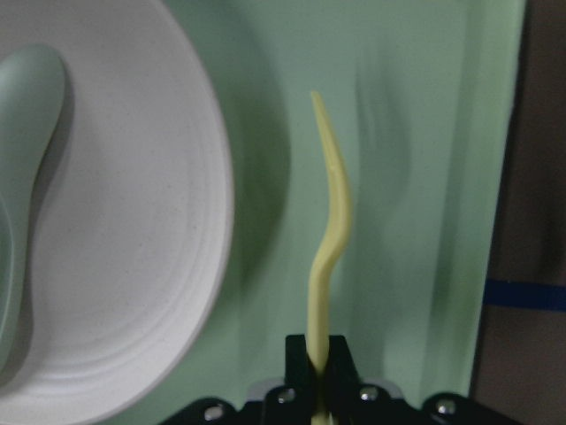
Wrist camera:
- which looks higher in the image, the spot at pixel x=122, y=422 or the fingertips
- The fingertips
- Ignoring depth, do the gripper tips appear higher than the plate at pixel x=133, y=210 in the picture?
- No
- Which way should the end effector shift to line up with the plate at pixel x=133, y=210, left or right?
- Left
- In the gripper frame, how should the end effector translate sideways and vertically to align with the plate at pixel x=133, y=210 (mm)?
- 78 mm to the left / 57 mm up
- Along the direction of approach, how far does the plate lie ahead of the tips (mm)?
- 22 mm
